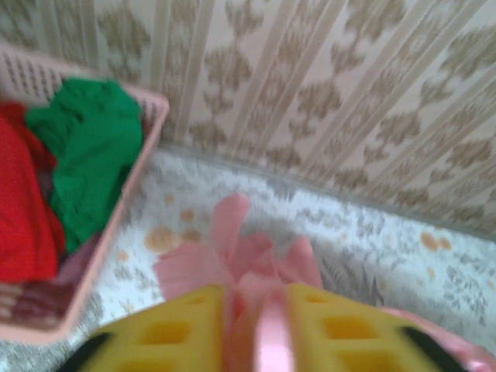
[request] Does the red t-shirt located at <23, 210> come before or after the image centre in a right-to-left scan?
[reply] after
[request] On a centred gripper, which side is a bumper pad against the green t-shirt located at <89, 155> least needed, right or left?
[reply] right
